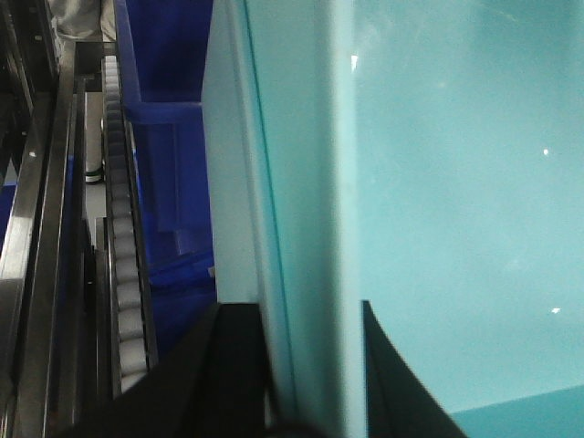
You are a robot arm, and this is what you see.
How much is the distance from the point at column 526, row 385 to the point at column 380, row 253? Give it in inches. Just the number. 4.2
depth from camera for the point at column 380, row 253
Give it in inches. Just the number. 8.1
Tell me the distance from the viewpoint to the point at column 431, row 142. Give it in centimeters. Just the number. 20.5
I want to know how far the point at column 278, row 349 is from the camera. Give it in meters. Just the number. 0.092
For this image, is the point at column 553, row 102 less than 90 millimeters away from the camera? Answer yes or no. No.
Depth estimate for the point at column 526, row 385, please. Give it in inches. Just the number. 8.9
